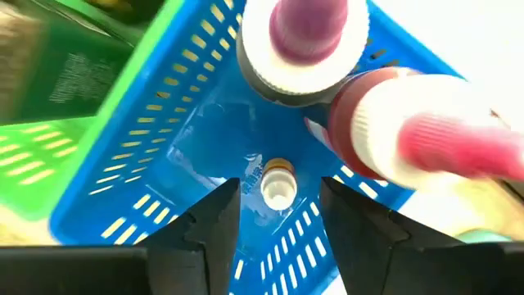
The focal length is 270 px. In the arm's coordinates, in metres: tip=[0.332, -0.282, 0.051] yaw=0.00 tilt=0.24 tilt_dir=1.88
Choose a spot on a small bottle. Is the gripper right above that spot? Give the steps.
Small bottle: at (279, 188)
Going straight down, the gripper lands at: (285, 177)
Error right in the image ≈ -0.003 m
Error up in the image ≈ -0.005 m
Image right, in the arm's axes = (cos(yaw), sin(yaw)) = (cos(0.00), sin(0.00)) = (1.000, 0.000)
Image up, in the arm's axes = (-sin(yaw), cos(yaw)) = (0.000, 1.000)
Move = error right × image right + error up × image up = -0.003 × (1.000, 0.000) + (-0.005) × (0.000, 1.000) = (-0.003, -0.005) m
Target = tip + move = (0.332, -0.282) + (-0.003, -0.005) = (0.329, -0.287) m
Distance to move = √((-0.003)² + (-0.005)²) = 0.006 m
Lined up (within 0.02 m)? 0.006 < 0.02, so yes
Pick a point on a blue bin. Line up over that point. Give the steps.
Blue bin: at (193, 133)
Going straight down, the gripper lands at: (285, 177)
Error right in the image ≈ -0.055 m
Error up in the image ≈ 0.019 m
Image right, in the arm's axes = (cos(yaw), sin(yaw)) = (cos(0.00), sin(0.00)) = (1.000, 0.000)
Image up, in the arm's axes = (-sin(yaw), cos(yaw)) = (0.000, 1.000)
Move = error right × image right + error up × image up = -0.055 × (1.000, 0.000) + 0.019 × (0.000, 1.000) = (-0.055, 0.019) m
Target = tip + move = (0.332, -0.282) + (-0.055, 0.019) = (0.277, -0.263) m
Distance to move = √((-0.055)² + 0.019²) = 0.058 m
Lined up to begin with (within 0.02 m)? 0.058 ≥ 0.02, so no
